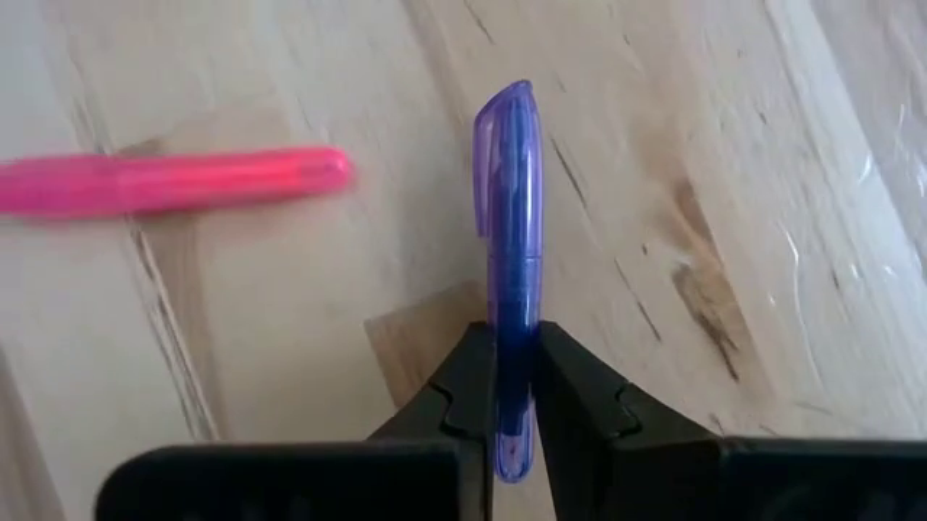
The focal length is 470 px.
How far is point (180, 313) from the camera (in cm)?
11.9
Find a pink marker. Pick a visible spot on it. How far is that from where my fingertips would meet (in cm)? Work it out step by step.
Where the fingertips would meet: at (517, 340), depth: about 10.9 cm
Pink marker: at (60, 187), depth: about 10.9 cm
Ahead = object depth - fingertip depth = 10.9 - 10.9 = 0.0 cm
Right of the fingertips: about -10.8 cm
Down from the fingertips: about -3.6 cm
Total distance = sqrt(ahead^2 + right^2 + down^2) = sqrt(0.0^2 + (-10.8)^2 + (-3.6)^2) = 11.4 cm
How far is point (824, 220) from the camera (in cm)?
11.4
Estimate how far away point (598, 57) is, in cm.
11.6
